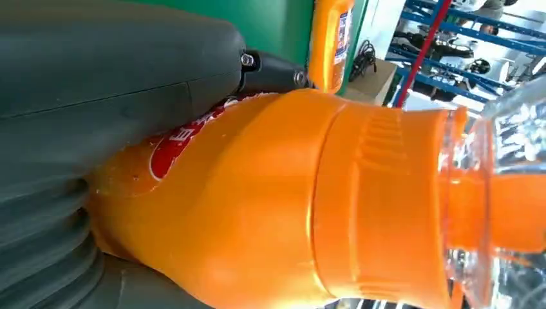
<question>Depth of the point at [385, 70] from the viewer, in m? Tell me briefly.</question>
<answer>The distance from the camera to the point at [385, 70] is 0.925 metres.</answer>
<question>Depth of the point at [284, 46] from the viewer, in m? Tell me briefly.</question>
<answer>The distance from the camera to the point at [284, 46] is 0.466 metres.</answer>
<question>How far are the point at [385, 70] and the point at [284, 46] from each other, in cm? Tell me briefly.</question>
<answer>Measured point to point, the point at [385, 70] and the point at [284, 46] are 58.7 centimetres apart.</answer>
